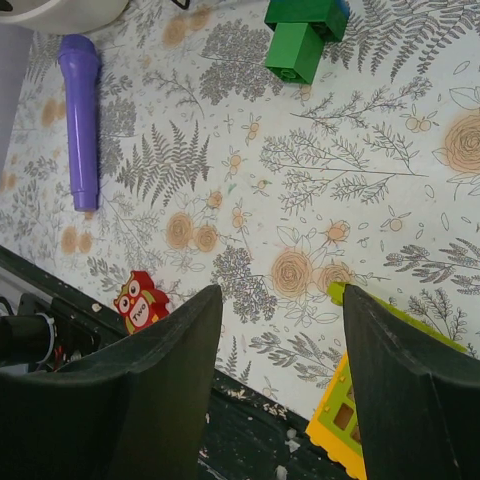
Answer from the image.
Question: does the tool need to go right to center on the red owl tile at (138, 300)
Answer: No

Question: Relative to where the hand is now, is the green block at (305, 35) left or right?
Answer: Right for the green block at (305, 35).

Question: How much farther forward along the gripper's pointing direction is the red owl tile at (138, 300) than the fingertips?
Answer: 5.4 in.

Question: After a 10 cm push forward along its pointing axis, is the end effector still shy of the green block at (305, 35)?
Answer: Yes

